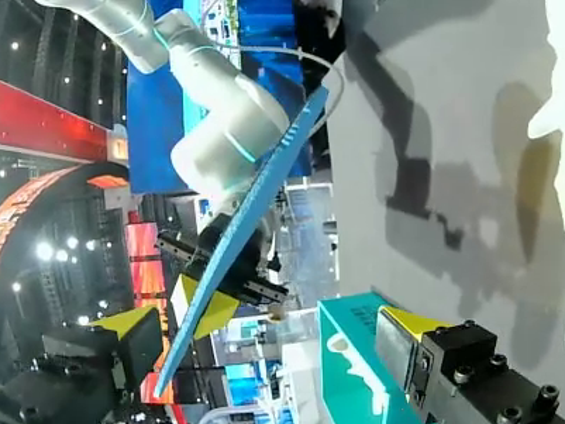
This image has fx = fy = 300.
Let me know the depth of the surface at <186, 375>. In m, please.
6.620 metres
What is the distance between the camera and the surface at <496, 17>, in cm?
21.7 centimetres
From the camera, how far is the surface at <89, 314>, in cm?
549.5 centimetres
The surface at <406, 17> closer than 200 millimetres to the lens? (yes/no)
no
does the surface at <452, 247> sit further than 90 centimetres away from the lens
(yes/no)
no
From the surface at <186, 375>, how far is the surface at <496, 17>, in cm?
827.0 centimetres
